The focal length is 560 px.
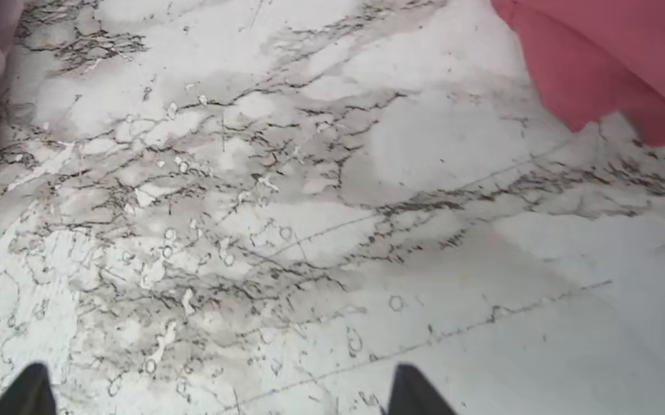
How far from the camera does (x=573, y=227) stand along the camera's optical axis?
238mm

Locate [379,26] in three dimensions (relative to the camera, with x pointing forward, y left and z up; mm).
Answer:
(276, -22, 85)

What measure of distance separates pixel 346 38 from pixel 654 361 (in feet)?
0.545

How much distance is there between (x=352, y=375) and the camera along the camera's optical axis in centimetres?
24.2

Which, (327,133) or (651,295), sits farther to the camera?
(327,133)

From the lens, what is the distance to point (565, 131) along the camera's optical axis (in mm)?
246

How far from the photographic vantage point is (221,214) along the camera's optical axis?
26.9 cm

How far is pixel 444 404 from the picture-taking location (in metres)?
0.093

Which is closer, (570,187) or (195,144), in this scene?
(570,187)

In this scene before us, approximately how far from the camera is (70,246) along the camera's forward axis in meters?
0.283

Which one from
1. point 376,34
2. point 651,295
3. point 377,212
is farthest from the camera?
point 376,34

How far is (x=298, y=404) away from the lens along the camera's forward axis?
243 mm

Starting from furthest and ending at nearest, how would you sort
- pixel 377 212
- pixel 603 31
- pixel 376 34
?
pixel 376 34
pixel 377 212
pixel 603 31

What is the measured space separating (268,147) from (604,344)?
5.79 inches

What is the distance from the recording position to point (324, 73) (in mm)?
276

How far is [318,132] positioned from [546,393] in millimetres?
126

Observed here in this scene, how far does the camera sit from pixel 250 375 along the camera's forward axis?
0.818 ft

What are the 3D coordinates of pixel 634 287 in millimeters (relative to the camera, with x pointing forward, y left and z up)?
(230, -102, -22)

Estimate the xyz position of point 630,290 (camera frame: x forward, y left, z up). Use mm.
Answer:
(230, -101, -23)

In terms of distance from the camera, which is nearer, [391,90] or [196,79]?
[391,90]

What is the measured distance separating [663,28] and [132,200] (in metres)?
0.232

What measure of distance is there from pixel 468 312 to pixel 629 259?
58mm

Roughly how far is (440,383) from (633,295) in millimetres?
73
